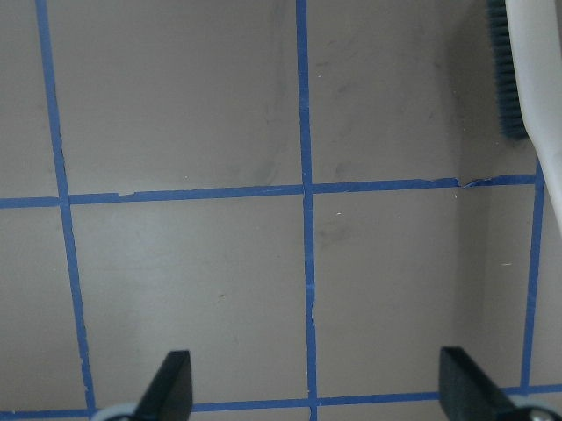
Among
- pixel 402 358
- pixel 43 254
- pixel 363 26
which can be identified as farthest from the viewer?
pixel 402 358

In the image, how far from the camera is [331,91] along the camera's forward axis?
39.5cm

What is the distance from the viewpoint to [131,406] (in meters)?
0.451

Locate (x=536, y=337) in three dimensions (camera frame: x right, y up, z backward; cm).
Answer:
(27.6, -14.3, -44.4)

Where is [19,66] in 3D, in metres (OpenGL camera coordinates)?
(-0.254, 0.135, -0.384)

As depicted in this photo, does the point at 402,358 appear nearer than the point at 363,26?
No

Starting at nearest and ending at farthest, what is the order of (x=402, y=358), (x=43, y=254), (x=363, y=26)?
(x=363, y=26)
(x=43, y=254)
(x=402, y=358)

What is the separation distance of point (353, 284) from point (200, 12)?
30.9 cm

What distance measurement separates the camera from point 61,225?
414 mm

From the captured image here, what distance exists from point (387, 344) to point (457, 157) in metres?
0.212

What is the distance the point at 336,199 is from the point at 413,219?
0.082 m

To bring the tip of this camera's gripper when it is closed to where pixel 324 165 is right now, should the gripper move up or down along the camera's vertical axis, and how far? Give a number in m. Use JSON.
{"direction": "up", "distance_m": 0.103}

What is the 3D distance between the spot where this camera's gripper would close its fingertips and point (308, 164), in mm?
268

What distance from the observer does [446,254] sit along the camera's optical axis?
0.426 m

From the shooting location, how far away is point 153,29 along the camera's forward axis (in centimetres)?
38.2

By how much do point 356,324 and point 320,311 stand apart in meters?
0.043

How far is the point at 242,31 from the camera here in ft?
1.258

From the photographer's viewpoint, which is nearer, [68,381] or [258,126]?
[258,126]

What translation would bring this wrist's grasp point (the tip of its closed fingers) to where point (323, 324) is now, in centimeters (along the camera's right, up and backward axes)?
(3.0, -6.7, -27.8)

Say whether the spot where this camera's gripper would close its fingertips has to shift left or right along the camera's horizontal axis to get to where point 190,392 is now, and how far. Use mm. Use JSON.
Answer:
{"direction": "left", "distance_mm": 45}

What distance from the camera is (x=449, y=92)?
39.7 cm

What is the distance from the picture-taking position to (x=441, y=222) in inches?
16.54

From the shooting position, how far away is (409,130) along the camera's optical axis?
1.322 feet

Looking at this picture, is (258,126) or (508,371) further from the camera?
(508,371)

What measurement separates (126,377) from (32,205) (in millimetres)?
208

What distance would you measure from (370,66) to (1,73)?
0.353 meters

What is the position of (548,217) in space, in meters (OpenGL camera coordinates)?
(0.273, -0.011, -0.421)
